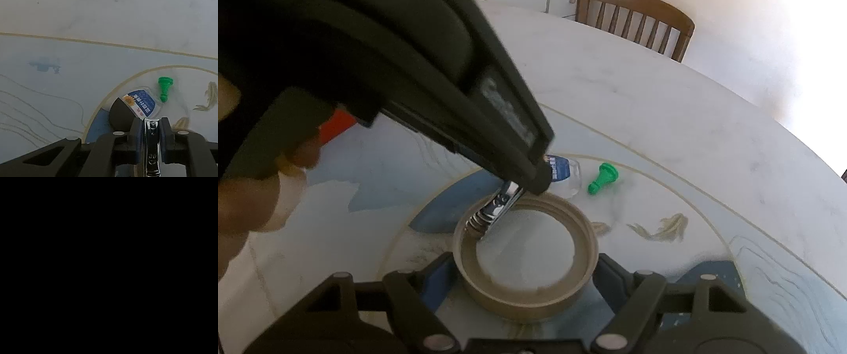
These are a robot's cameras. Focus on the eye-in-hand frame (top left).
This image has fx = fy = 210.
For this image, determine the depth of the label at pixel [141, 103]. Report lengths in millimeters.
193
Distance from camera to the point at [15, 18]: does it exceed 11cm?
Yes
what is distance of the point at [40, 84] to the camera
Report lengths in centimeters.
20.9
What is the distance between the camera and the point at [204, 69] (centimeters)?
24.9
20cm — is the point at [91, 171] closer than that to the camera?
Yes
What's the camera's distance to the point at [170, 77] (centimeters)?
23.5
